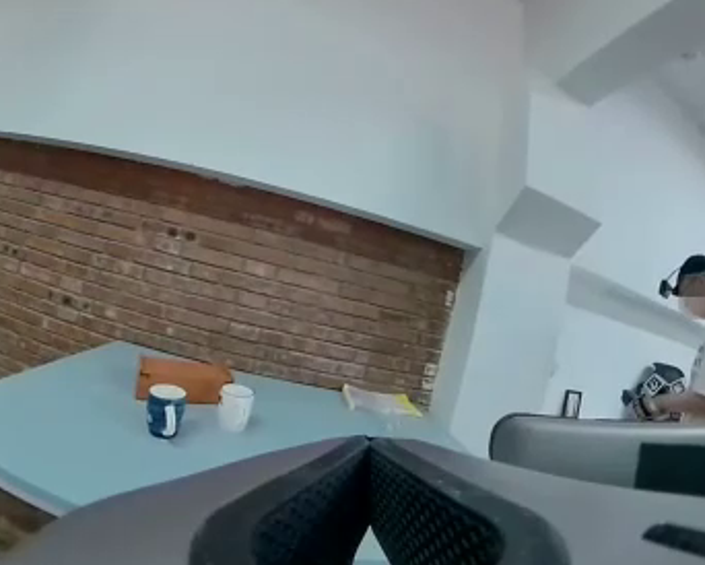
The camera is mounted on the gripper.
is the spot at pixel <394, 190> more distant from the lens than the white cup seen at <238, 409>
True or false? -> true
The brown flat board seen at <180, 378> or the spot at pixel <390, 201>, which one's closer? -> the brown flat board seen at <180, 378>
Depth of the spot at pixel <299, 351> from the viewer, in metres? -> ~1.102 m
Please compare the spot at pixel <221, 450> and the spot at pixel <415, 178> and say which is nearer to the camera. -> the spot at pixel <221, 450>
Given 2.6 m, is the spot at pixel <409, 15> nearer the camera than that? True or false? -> true
